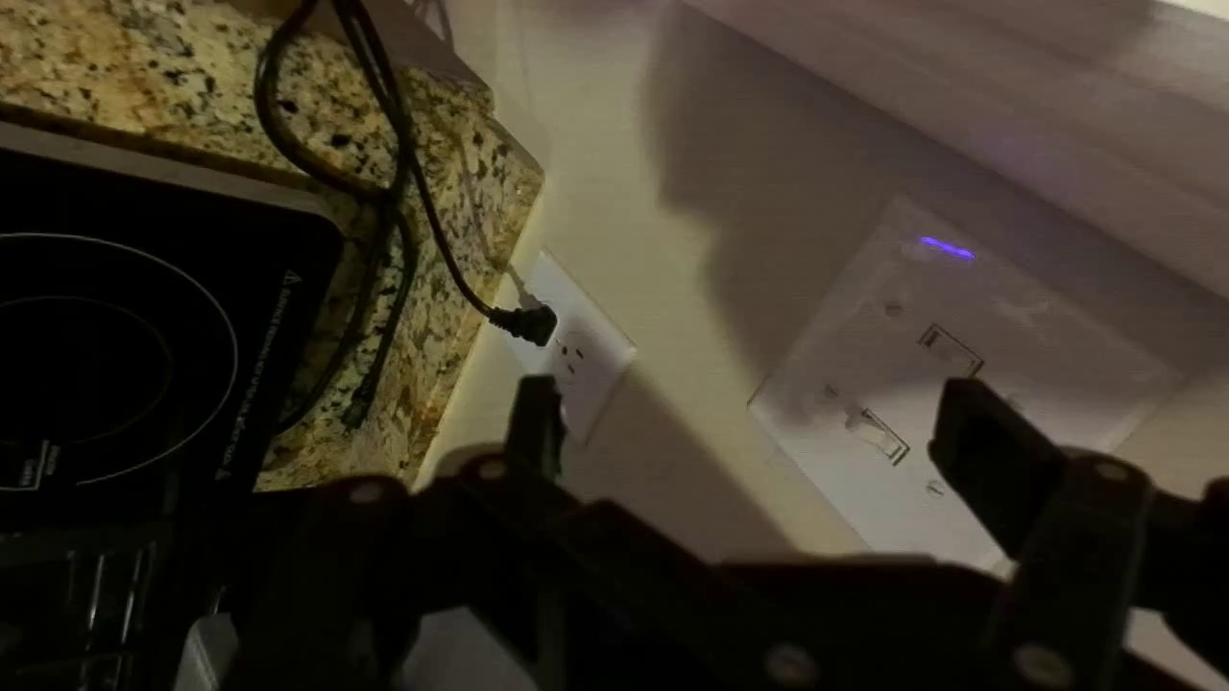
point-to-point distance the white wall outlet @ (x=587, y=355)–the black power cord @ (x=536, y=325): 45 mm
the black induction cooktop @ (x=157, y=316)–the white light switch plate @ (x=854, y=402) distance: 430 mm
